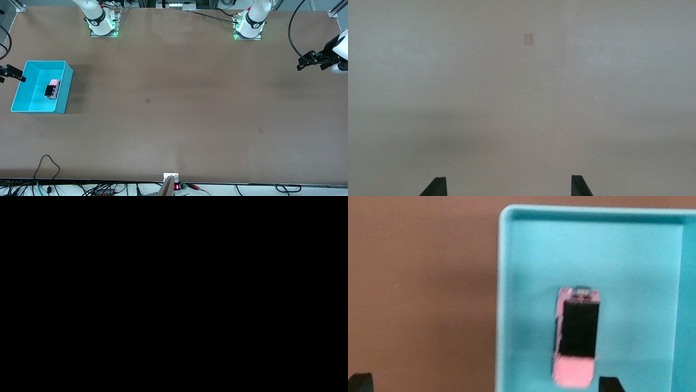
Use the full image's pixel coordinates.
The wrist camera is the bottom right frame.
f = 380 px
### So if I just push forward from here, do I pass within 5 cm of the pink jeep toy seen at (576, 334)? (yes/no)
No

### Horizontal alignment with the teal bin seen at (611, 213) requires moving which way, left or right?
Right

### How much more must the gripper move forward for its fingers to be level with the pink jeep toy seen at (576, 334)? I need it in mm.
Approx. 284 mm

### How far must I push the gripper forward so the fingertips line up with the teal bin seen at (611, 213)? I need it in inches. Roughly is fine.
Approx. 10 in

